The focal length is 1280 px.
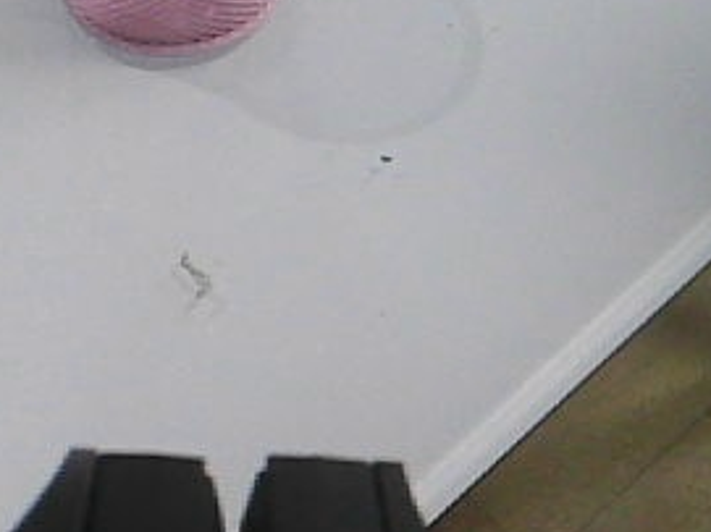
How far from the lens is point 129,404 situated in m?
0.36

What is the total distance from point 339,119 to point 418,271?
6.5cm

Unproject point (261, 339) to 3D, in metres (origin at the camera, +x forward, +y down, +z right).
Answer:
(0.376, 0.022, -0.028)

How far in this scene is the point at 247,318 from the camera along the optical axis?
0.38 metres

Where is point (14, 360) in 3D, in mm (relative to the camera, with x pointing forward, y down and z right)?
(368, 28, -99)

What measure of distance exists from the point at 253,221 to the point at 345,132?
1.85 inches

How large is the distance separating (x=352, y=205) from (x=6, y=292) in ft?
0.36

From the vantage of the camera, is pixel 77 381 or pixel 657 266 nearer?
pixel 77 381

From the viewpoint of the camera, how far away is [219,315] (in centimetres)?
38.0

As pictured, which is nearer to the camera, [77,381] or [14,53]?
[77,381]

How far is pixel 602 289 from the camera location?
0.39m

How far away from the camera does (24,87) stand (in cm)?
42.9

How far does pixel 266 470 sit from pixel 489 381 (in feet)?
0.87

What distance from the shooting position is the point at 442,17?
0.46 m

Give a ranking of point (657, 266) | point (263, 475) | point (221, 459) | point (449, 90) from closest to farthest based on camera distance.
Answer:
point (263, 475), point (221, 459), point (657, 266), point (449, 90)

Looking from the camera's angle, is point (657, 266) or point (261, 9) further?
point (261, 9)

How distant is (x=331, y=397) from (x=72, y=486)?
0.26 m

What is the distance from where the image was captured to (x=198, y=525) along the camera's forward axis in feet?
0.34

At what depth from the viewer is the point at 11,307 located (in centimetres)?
37.8

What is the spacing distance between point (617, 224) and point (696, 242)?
0.93 inches

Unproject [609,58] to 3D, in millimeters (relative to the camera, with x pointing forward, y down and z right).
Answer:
(446, -70, 86)

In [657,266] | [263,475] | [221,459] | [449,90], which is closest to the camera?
[263,475]

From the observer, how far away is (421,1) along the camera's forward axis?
0.46m
